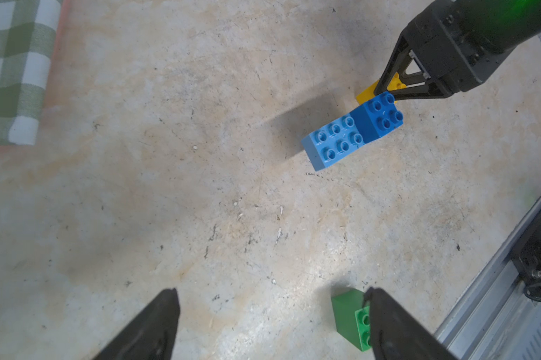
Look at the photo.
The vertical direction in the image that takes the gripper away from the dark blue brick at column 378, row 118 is down.
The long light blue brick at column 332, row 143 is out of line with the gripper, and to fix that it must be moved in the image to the left.
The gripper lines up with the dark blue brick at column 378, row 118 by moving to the right.
